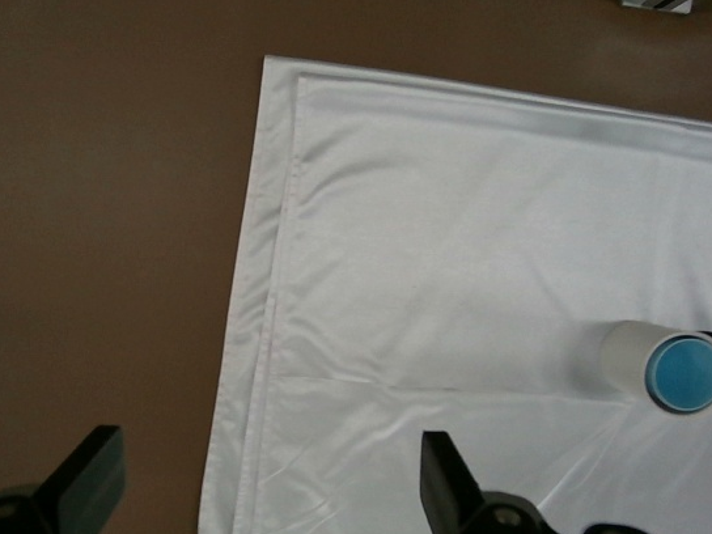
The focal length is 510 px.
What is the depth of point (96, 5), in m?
0.582
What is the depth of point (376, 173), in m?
0.596
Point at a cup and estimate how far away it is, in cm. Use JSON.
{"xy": [683, 373], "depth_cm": 52.6}
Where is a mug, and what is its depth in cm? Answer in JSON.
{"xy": [635, 360], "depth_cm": 55.3}
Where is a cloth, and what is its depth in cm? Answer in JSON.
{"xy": [432, 229], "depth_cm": 60.1}
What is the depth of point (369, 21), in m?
0.587
